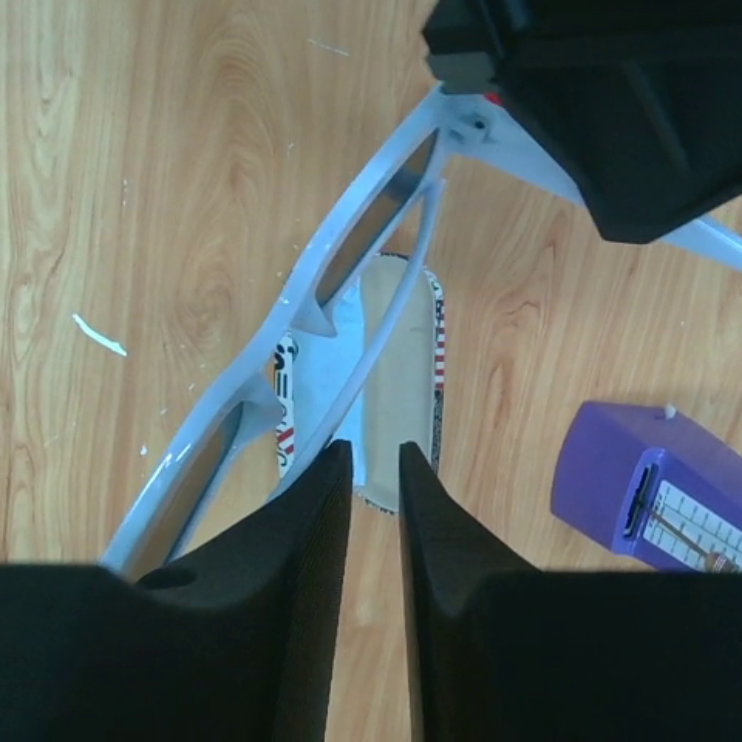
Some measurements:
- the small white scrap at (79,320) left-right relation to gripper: left
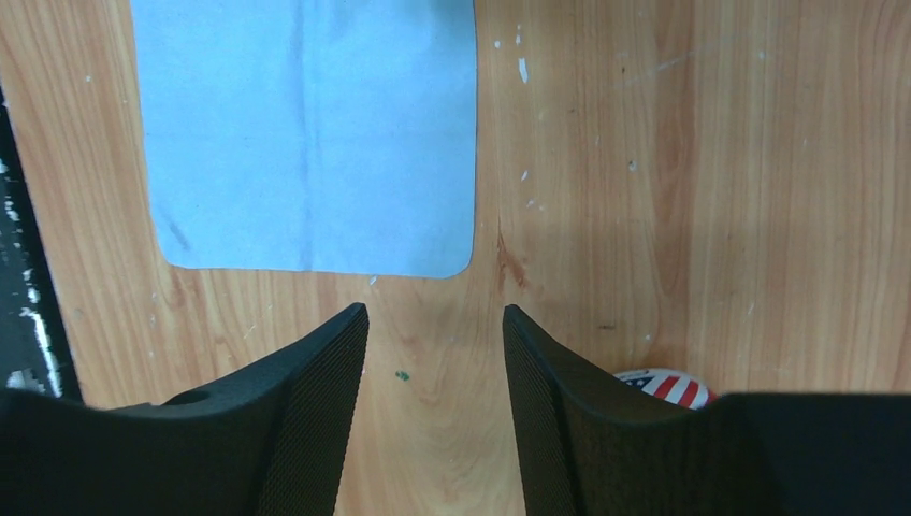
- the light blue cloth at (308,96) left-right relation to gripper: left
